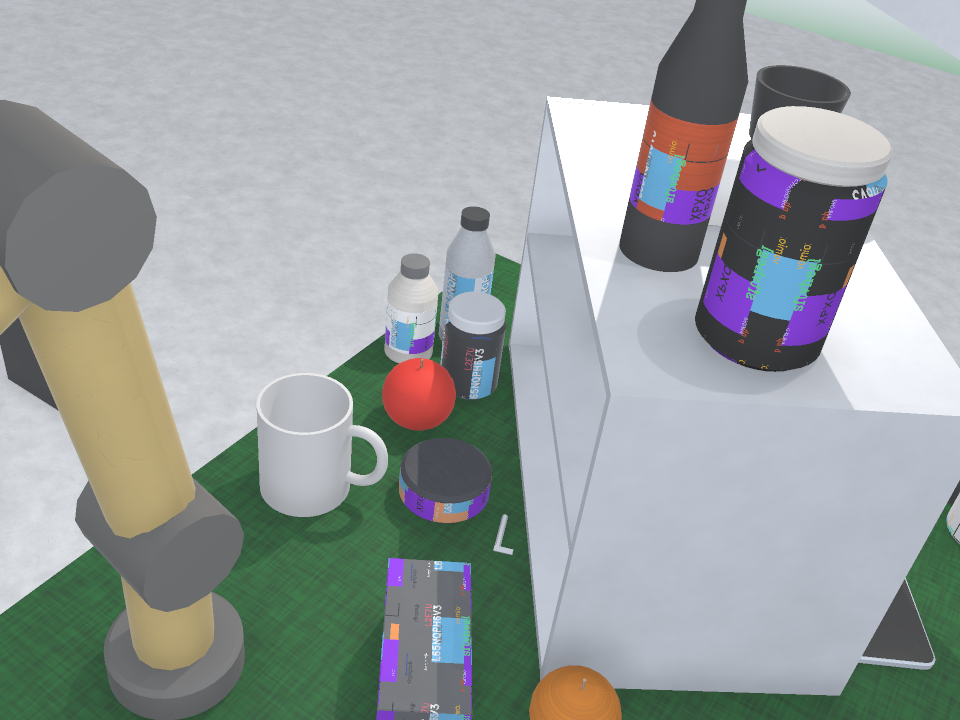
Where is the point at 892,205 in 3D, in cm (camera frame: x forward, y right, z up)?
(362.7, 149.6, 56.0)

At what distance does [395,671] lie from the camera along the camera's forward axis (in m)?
0.700

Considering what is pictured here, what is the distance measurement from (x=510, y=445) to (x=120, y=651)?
0.420 metres

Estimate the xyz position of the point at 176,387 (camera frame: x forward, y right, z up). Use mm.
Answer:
(2430, -737, -67)

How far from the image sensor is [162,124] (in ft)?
11.558

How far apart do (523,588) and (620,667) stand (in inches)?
4.71

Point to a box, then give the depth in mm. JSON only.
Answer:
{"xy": [426, 642], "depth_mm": 721}

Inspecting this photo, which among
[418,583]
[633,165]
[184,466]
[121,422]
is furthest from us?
[633,165]

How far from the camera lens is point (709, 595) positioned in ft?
2.379

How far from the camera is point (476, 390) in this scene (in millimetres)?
1040

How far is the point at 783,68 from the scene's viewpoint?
0.851m

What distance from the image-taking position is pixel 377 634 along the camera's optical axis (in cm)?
80.9

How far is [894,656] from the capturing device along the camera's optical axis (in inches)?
32.91

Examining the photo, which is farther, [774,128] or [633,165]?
[633,165]

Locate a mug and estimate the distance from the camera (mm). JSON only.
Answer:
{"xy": [309, 458], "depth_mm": 857}

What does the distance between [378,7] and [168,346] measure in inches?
106.90

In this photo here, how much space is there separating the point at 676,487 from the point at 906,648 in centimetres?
33.8

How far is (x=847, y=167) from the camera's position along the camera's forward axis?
55.1cm

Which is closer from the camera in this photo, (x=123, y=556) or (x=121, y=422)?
(x=121, y=422)
